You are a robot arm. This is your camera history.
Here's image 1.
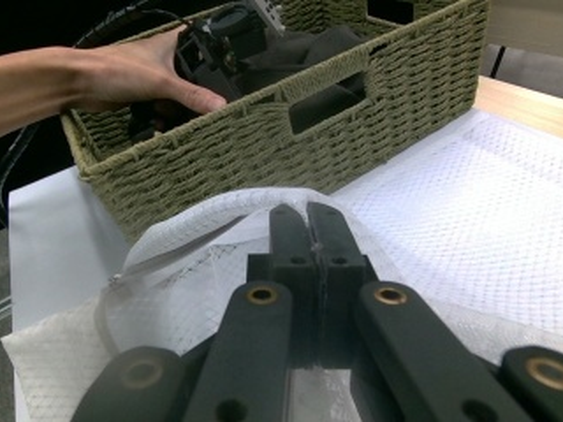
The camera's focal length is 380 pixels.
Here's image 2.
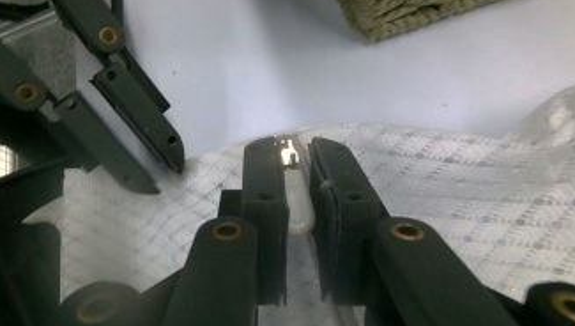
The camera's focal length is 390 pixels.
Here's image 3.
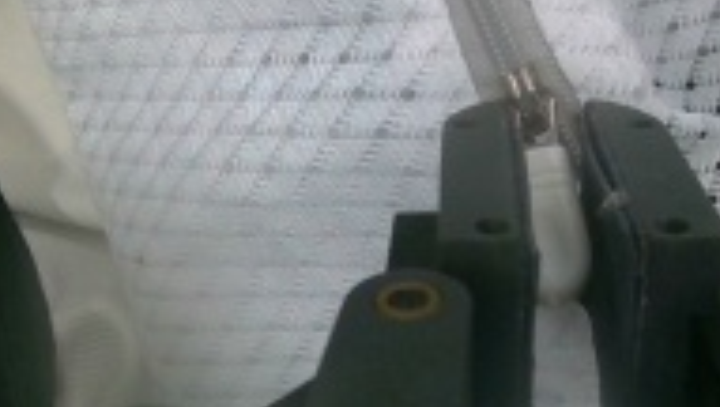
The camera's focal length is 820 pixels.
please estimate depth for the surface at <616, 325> Approx. 3.2 in.
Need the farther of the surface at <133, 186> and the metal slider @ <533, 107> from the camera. The surface at <133, 186>.
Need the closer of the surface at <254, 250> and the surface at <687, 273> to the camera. The surface at <687, 273>.
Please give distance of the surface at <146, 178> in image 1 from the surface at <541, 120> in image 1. Approx. 16.1 in.
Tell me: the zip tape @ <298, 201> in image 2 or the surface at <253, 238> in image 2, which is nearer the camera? The surface at <253, 238> in image 2.
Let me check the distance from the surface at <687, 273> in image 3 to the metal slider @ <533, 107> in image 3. Approx. 1.3 in.
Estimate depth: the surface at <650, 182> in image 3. Approx. 3.2 in.
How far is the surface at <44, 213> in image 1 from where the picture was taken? Approx. 16.3 in.
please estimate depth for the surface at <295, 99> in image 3 Approx. 4.9 in.
